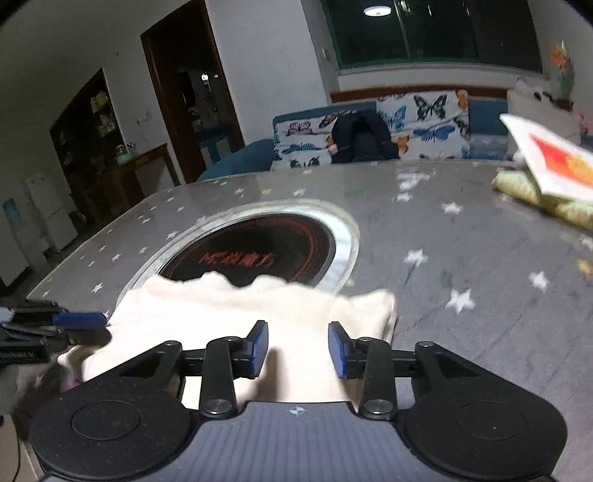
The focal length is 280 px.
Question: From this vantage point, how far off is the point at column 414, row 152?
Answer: 1446 millimeters

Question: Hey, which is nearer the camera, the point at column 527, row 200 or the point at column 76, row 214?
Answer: the point at column 527, row 200

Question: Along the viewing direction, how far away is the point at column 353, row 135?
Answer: 1318 millimeters

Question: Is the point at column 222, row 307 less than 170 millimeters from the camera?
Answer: no

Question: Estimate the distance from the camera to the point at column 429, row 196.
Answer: 343 millimeters

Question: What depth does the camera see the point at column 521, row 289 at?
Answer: 175 millimeters

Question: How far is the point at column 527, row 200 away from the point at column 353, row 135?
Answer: 1199 millimeters

